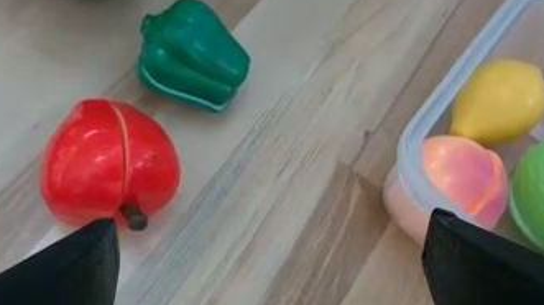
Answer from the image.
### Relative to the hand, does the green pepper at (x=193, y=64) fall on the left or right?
left

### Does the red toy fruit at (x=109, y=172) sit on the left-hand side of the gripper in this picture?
yes

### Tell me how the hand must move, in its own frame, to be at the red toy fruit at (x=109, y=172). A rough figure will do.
left: 5cm / down: 3cm / forward: 10cm

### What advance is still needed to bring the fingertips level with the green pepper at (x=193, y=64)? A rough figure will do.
~16cm

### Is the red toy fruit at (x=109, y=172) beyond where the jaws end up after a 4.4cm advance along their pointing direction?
yes

